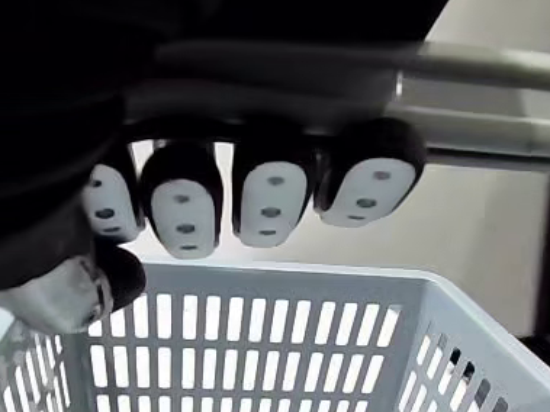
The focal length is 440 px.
Input: Depth reading at the spot at (169,402)? Reply in plain English.
Output: Somewhere near 11.9 inches.
Input: In the actual world, the basket at (235,370) is how far from the spot at (449,303)? Reply in plain English.
Output: 5.6 inches or so.
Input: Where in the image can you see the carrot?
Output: I can't answer that: there isn't a carrot in the photo.
